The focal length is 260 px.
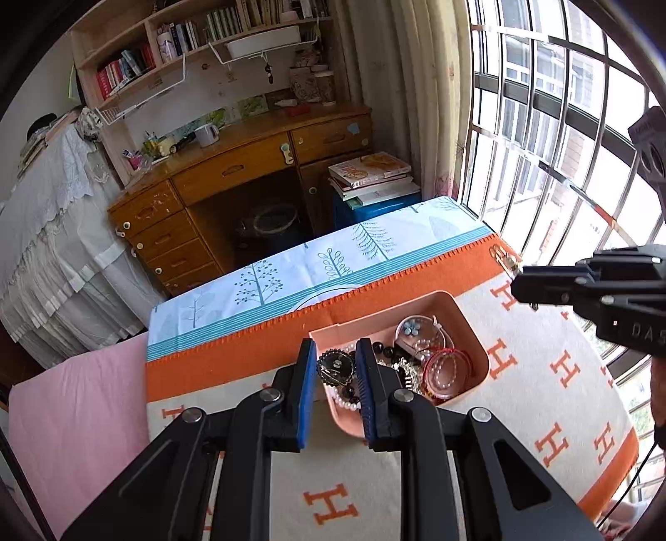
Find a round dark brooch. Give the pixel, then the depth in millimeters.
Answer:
(335, 367), 124 millimeters

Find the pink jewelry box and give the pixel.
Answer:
[475, 329]

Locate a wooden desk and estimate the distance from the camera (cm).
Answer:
(250, 167), 88.9 cm

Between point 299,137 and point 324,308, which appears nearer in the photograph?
point 324,308

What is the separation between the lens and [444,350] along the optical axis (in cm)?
26.1

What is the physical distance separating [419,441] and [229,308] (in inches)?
15.21

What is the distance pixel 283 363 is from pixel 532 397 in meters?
0.333

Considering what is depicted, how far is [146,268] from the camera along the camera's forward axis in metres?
1.108

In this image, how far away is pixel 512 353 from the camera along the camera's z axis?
26.7 centimetres

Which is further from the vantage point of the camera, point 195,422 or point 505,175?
point 505,175

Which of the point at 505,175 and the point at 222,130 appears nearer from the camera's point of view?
the point at 505,175

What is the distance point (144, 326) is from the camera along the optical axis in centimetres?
109.9

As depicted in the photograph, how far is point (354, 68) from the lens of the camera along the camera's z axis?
81.8 centimetres

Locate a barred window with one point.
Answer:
(562, 137)

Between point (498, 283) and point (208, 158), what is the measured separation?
97.8cm

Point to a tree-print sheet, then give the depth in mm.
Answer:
(333,258), 427 mm

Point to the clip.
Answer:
(504, 258)

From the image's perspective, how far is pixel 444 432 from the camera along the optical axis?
6.4cm

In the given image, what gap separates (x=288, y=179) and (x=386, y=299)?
1.093 metres

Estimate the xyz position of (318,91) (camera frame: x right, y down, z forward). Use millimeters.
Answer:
(-62, -897, 961)

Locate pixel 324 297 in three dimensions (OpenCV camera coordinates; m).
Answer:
(-0.011, 0.023, 0.378)

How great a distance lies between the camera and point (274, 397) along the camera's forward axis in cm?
7.9

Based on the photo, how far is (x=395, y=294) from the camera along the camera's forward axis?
36.0cm
